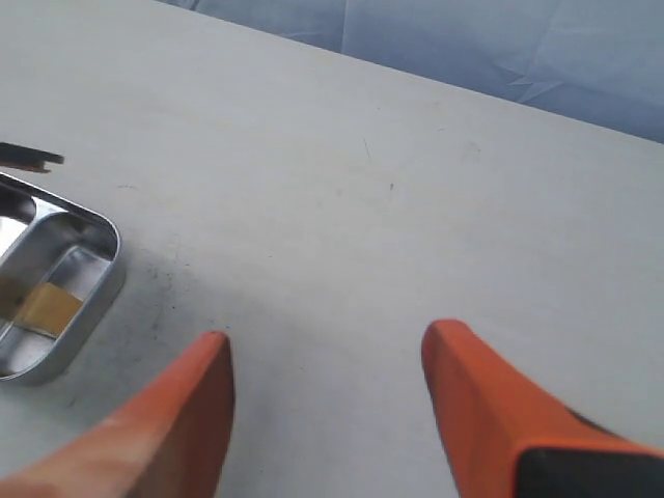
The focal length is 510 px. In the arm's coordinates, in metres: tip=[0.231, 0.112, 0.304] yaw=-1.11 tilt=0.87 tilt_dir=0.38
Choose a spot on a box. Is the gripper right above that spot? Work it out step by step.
Box: at (99, 285)
Spot straight below the gripper: (284, 472)
Error right in the picture ≈ -0.152 m
Error up in the picture ≈ 0.127 m
Picture right, in the arm's axes = (cos(yaw), sin(yaw)) = (cos(-1.11), sin(-1.11)) = (0.445, -0.896)
Picture up, in the arm's axes = (-sin(yaw), cos(yaw)) = (0.896, 0.445)
Move = error right × picture right + error up × picture up = -0.152 × (0.445, -0.896) + 0.127 × (0.896, 0.445) = (0.046, 0.193) m
New position = tip + move = (0.231, 0.112) + (0.046, 0.193) = (0.277, 0.305) m
Distance to move = √(0.046² + 0.193²) = 0.198 m
Lined up (within 0.02 m)? 0.198 ≥ 0.02, so no
